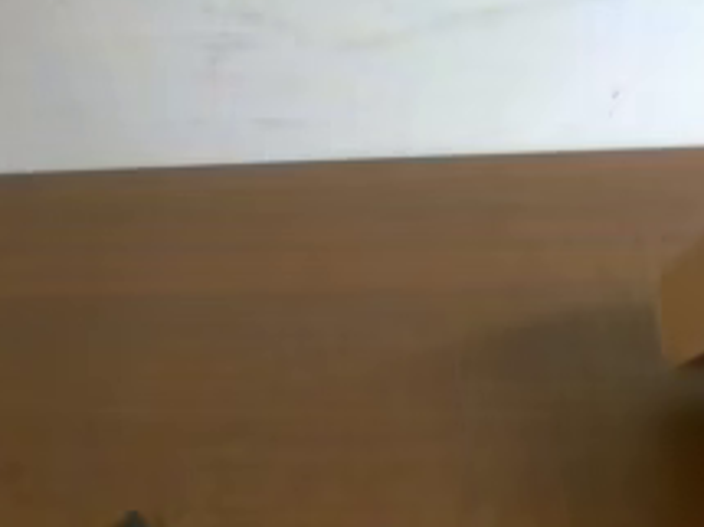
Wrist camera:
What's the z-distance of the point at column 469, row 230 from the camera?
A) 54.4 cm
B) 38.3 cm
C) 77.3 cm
A)
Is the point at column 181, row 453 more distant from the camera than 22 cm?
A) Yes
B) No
A)
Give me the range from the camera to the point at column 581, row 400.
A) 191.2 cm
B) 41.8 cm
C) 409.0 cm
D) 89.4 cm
B)
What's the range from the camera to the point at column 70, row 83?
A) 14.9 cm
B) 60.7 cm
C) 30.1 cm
B)
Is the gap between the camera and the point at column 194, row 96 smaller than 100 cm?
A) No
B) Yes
B)
